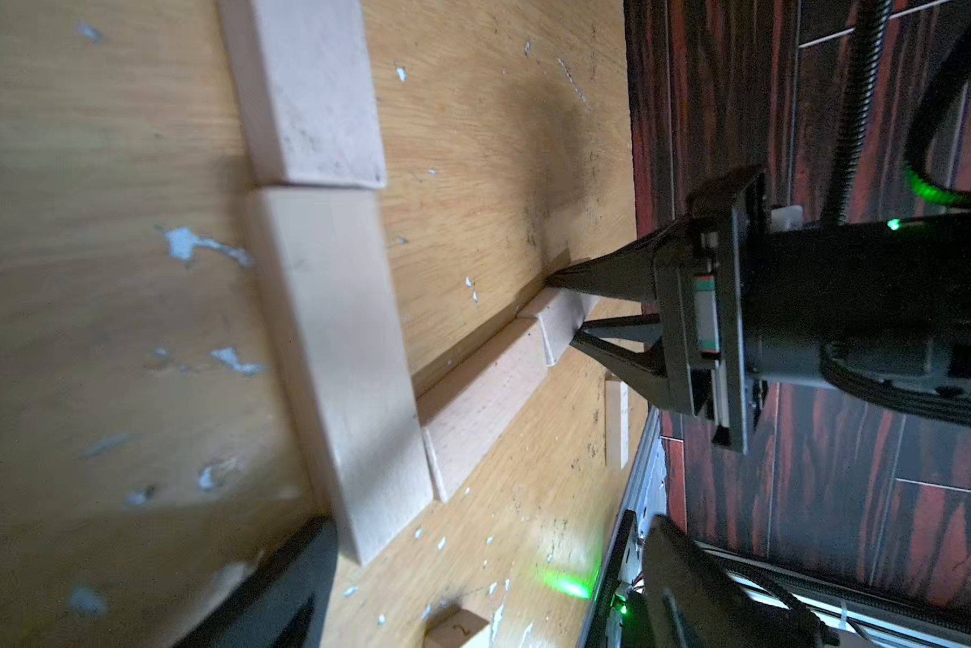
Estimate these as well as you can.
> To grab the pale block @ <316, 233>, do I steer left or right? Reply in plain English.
Compared with the jaws, the pale block @ <316, 233> is off to the left.
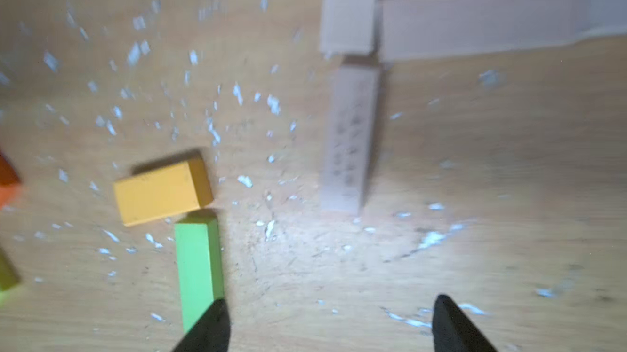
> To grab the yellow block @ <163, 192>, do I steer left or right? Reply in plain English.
Compared with the jaws, the yellow block @ <163, 192> is off to the left.
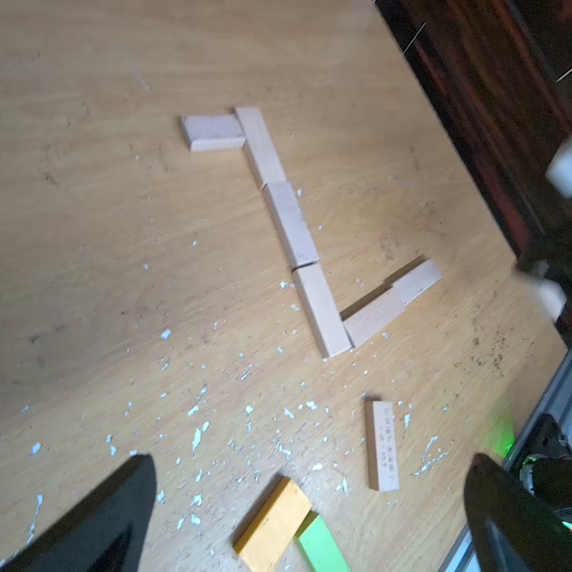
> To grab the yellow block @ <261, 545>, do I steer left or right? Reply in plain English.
Compared with the jaws, the yellow block @ <261, 545> is off to the left.
